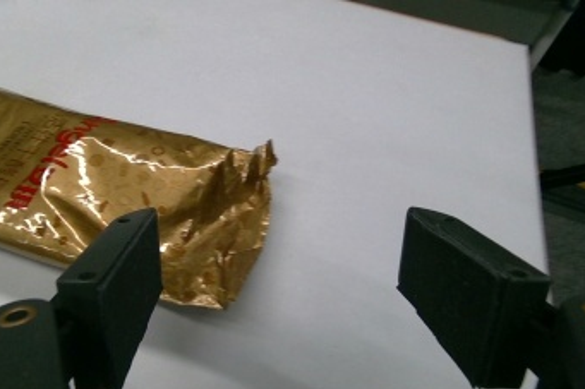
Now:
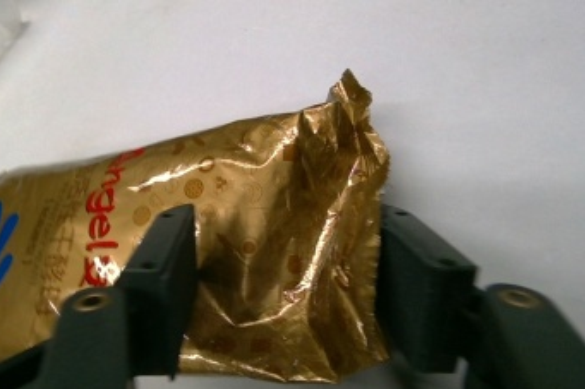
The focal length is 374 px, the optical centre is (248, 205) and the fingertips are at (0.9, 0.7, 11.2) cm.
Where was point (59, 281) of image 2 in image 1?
[10, 176]
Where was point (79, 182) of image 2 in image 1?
[57, 119]
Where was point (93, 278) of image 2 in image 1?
[34, 178]
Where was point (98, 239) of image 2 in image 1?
[54, 156]
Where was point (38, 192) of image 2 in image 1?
[18, 112]
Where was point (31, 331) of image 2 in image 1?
out of view
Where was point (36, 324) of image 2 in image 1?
out of view
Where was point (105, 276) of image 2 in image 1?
[43, 181]
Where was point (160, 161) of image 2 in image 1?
[125, 134]
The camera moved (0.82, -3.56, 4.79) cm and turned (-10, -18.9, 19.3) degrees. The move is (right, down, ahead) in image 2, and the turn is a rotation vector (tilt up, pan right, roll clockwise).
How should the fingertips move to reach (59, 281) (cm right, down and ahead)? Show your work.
Same point in image 1: (10, 176)
Lens distortion: small
With the camera's turn undone = (10, 176) rotated by (10, 18.9, -19.3) degrees = (148, 170)
Disparity in y = 170 - 281 = -111 px
Pixels from centre = 170 - 205 = -35 px
Depth = (focal length * move down - pixels from centre * move ahead) / disparity = (374 * (-3.56) - (-35) * 4.79) / (-111) = (-1331.44 - (-167.65)) / (-111) = -1163.79 / (-111) = 10.5 cm
Right of the camera = (x - centre x) * depth / focal length = (59 - 248) * 10.5 / 374 = -5.3 cm
Down from the camera = (y - centre y) * depth / focal length = (281 - 205) * 10.5 / 374 = 2.1 cm
Offset = (right, down, depth) - fingertips = (-5.3, 2.1, 10.5) - (0.9, 0.7, 11.2) = (-6.2, 1.4, -0.7) cm
Would closing now pinch that exact spot? no
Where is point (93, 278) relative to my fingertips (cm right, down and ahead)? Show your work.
Same point in image 1: (34, 178)
Lens distortion: small
With the camera's turn undone = (34, 178) rotated by (10, 18.9, -19.3) degrees = (165, 165)
Disparity in y = 165 - 278 = -113 px
Pixels from centre = 165 - 205 = -40 px
Depth = (focal length * move down - pixels from centre * move ahead) / disparity = (374 * (-3.56) - (-40) * 4.79) / (-113) = (-1331.44 - (-191.6)) / (-113) = -1139.84 / (-113) = 10.1 cm
Right of the camera = (x - centre x) * depth / focal length = (93 - 248) * 10.1 / 374 = -4.2 cm
Down from the camera = (y - centre y) * depth / focal length = (278 - 205) * 10.1 / 374 = 2.0 cm
Offset = (right, down, depth) - fingertips = (-4.2, 2.0, 10.1) - (0.9, 0.7, 11.2) = (-5.1, 1.3, -1.1) cm
Would closing now pinch that exact spot? no
